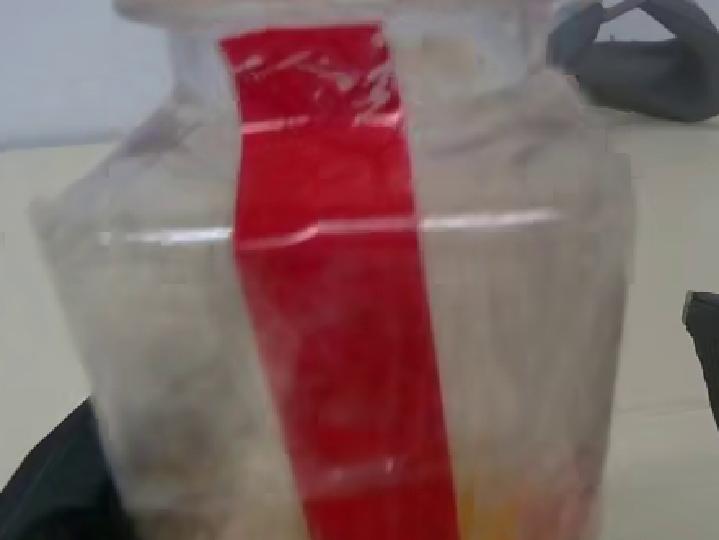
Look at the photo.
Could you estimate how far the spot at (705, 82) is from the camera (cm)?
42.8 centimetres

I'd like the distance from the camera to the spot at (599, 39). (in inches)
17.4 inches

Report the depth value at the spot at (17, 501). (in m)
0.066 metres

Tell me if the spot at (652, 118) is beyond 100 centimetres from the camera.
no

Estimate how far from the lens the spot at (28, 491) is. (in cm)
6.7 centimetres

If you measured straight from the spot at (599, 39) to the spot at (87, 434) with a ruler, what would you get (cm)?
45.7 centimetres

